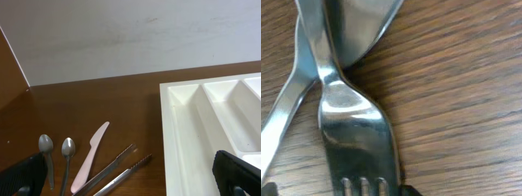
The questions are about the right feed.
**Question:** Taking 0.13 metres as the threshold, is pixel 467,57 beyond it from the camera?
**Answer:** no

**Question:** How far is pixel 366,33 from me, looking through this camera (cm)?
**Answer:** 8.0 centimetres

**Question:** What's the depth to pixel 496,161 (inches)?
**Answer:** 3.7 inches

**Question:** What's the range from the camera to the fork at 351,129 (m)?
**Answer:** 0.090 metres

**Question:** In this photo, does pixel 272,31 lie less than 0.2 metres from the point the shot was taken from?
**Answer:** yes

